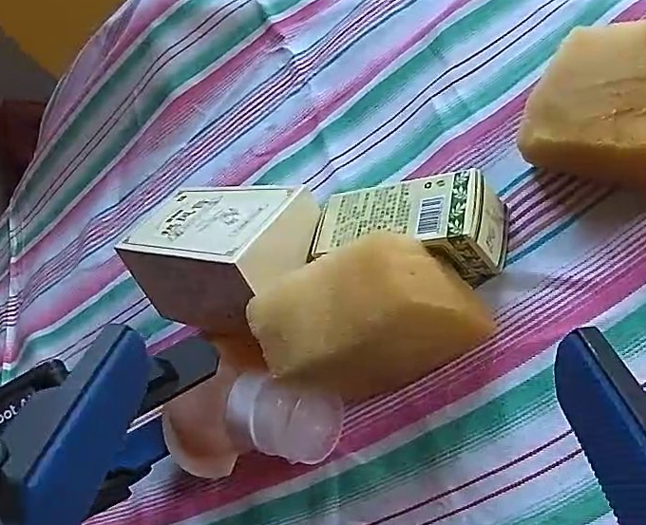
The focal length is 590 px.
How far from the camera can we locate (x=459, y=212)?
20.7 centimetres

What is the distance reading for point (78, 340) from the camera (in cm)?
39.0

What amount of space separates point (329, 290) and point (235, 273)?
0.046 m

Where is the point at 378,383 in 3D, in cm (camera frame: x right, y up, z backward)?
(2.1, -4.6, -22.0)

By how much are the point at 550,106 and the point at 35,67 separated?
3.191 ft

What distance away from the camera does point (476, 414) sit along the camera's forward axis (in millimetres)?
204

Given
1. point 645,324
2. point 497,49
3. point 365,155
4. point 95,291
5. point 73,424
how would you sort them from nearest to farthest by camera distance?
point 73,424, point 645,324, point 497,49, point 365,155, point 95,291

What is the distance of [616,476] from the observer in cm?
8.4

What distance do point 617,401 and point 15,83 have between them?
1.095m

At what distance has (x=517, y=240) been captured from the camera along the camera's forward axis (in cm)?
22.2

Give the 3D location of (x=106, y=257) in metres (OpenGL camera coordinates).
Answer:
(-0.157, 0.000, -0.409)

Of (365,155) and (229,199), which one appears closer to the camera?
(229,199)

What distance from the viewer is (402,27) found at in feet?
1.028

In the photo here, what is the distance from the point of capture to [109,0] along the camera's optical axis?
849 mm

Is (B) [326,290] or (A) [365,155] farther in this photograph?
(A) [365,155]

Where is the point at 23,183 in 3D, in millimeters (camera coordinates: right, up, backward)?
(-303, 69, -533)

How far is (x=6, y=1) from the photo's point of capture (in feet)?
2.709

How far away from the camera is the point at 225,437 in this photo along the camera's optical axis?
23.4 centimetres

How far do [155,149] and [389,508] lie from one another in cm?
31.3

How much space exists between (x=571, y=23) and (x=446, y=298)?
0.152 meters

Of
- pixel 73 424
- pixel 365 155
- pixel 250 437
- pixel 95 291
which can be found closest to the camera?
pixel 73 424

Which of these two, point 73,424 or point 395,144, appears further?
point 395,144

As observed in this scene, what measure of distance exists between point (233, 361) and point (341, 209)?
0.260ft
